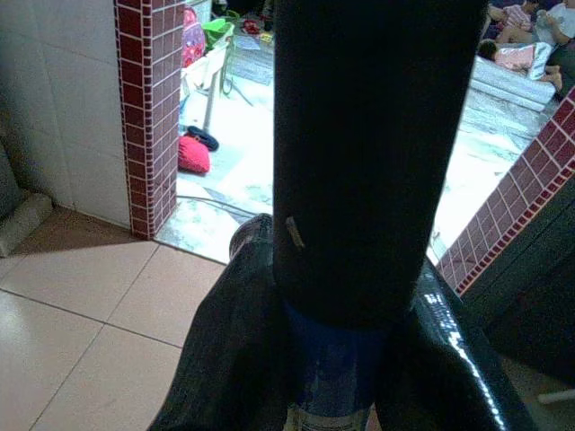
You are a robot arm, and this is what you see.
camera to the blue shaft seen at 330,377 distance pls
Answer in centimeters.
6.3
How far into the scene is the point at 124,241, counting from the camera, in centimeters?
104.9
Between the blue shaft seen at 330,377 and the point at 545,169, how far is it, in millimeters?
890
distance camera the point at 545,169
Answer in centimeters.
76.8
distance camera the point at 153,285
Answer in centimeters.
96.8
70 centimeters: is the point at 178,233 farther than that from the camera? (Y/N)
Y
